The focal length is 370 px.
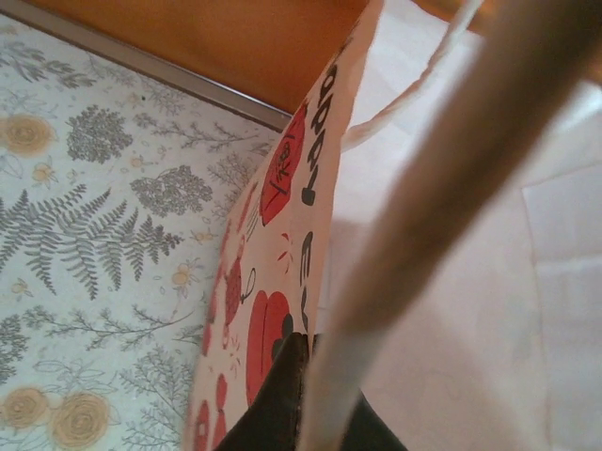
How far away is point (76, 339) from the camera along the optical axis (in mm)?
294

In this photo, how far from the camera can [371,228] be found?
172 millimetres

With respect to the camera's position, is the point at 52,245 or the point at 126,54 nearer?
the point at 52,245

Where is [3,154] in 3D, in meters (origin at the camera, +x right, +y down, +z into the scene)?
(-0.263, -0.062, 0.320)

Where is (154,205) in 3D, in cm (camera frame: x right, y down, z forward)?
(-13.9, -1.8, 34.7)

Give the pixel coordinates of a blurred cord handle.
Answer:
[442, 169]

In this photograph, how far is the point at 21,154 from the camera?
1.065 feet

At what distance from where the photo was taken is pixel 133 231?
1.095 feet

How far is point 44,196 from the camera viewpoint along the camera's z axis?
1.049ft

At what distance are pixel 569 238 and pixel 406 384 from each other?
0.133 m

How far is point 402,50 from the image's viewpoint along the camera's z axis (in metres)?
0.197

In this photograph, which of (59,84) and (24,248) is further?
(59,84)

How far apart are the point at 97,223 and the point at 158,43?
0.214 meters

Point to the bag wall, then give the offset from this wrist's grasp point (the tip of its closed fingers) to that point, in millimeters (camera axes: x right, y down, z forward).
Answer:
[281, 216], offset (-7, -35, 9)

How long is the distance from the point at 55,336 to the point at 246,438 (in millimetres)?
311

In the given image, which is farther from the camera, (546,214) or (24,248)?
(24,248)

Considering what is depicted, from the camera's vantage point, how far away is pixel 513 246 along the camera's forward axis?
22.0 centimetres

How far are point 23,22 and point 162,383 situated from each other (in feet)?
1.259

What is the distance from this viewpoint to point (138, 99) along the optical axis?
37.6 centimetres
